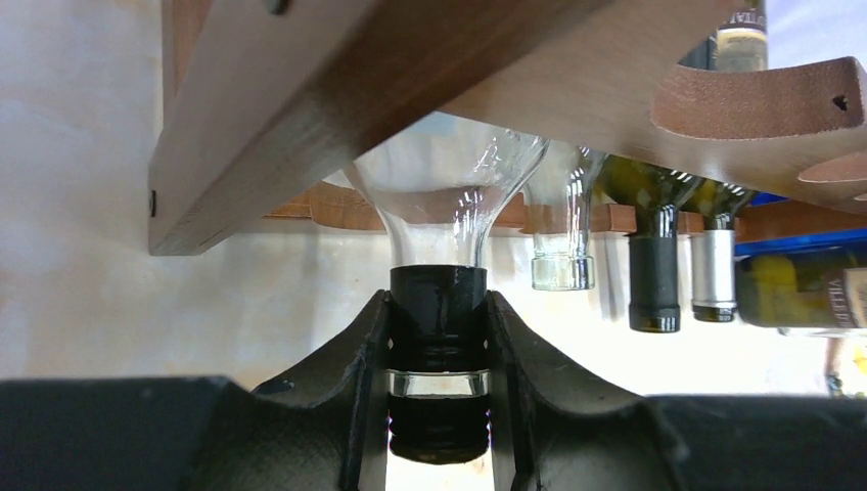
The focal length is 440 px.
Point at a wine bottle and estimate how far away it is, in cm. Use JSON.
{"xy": [799, 286], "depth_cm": 39.4}
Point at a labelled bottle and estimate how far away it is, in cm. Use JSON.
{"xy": [558, 188], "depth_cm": 20.6}
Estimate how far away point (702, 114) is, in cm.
8.8
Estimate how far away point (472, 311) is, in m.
0.122
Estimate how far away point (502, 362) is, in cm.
10.5
